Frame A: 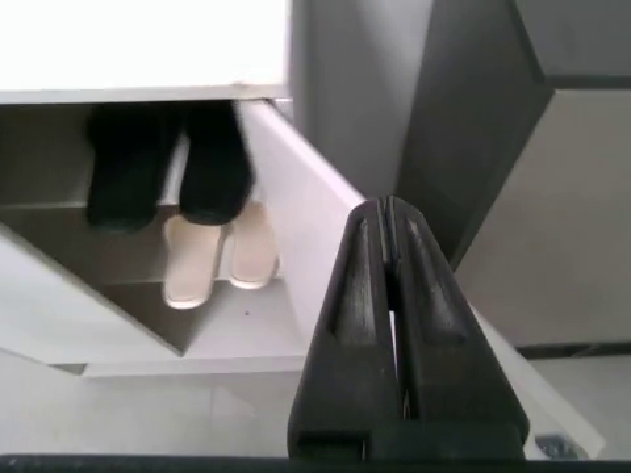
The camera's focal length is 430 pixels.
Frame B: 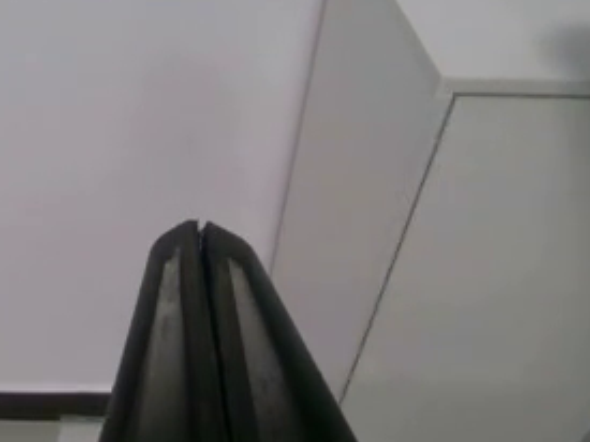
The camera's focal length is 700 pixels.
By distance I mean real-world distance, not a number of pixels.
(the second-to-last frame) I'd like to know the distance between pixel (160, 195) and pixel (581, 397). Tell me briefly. I'd say 95.5cm.
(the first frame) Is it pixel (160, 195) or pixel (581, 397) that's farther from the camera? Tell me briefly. Pixel (581, 397) is further away.
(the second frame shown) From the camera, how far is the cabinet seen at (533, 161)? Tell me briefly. Estimated at 45.9cm.
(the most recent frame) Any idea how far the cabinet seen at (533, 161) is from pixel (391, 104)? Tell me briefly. It comes to 9.4cm.
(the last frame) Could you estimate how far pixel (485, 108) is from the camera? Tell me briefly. Around 42.7cm.
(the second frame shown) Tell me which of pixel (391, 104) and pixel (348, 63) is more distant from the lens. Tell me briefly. It's pixel (348, 63).
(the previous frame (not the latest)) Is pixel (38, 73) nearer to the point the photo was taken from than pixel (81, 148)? yes
